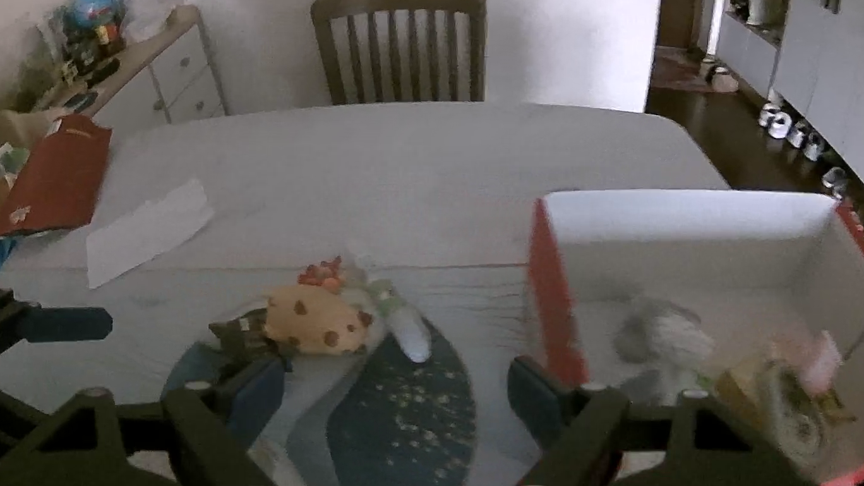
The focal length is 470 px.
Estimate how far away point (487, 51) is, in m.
1.18
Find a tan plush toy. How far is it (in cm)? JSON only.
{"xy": [311, 320], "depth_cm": 32.1}
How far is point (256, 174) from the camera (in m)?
0.53
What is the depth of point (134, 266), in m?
0.44
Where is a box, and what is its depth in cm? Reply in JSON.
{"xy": [763, 265], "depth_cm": 31.0}
